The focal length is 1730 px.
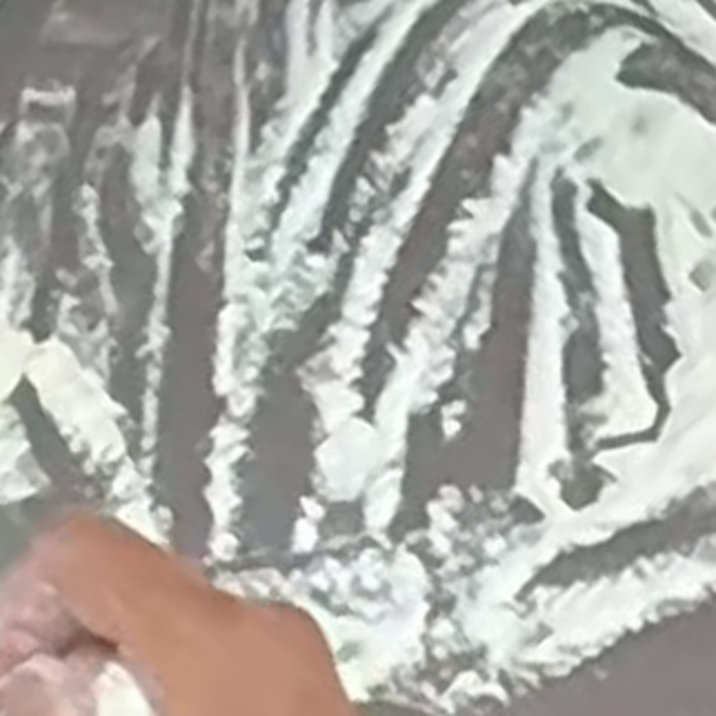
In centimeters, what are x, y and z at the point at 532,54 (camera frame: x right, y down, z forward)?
(7.1, -12.4, 70.4)

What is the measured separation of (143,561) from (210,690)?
0.03m

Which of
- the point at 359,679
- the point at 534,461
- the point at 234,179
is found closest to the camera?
the point at 359,679

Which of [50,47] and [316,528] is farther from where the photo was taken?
[50,47]

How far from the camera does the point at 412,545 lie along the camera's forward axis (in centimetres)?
51.5

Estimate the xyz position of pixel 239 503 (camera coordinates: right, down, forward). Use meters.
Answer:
(-0.036, 0.044, 0.526)

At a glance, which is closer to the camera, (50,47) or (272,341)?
(272,341)

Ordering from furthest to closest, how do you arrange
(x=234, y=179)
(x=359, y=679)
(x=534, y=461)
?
(x=234, y=179) > (x=534, y=461) > (x=359, y=679)

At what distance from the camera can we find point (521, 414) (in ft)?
1.83

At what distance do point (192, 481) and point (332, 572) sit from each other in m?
0.06

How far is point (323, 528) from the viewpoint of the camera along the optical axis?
0.52 meters

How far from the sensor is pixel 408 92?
682 mm

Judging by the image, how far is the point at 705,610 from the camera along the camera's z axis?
0.50 meters

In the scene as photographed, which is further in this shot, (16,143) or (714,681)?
(16,143)

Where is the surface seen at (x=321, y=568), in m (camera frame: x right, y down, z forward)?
(-0.011, 0.061, 0.510)

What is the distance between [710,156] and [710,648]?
0.733 feet

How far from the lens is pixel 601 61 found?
697mm

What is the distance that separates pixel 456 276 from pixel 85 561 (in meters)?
0.29

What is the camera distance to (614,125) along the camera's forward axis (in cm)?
66.5

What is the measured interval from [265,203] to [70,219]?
0.07 metres

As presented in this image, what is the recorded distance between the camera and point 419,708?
47.5cm

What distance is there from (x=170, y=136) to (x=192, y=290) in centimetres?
9.0

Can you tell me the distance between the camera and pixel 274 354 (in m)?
0.57
